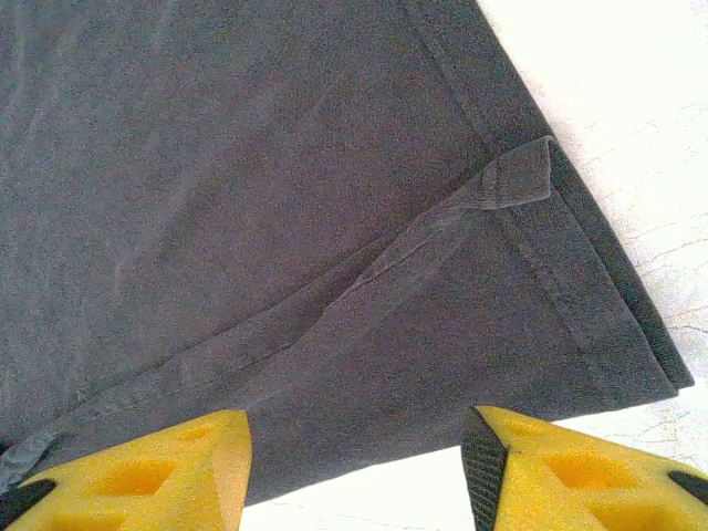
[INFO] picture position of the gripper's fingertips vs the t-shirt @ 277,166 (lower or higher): Lower.
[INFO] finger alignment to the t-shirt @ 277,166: 35 millimeters left; 26 millimeters up.
